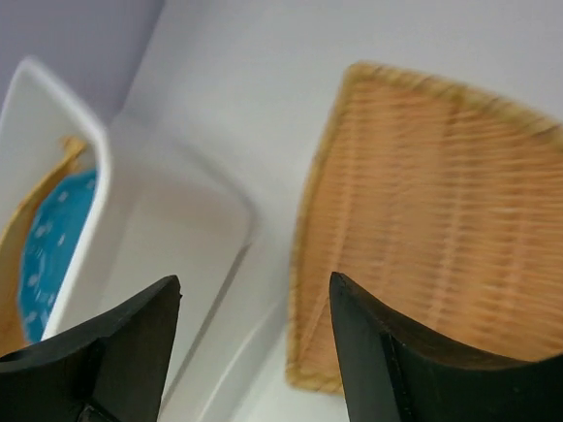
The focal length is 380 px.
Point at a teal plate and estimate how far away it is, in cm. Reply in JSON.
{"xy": [62, 213], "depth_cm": 40.6}
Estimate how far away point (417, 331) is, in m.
0.090
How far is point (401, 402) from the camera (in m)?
0.072
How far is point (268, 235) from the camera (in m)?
0.350
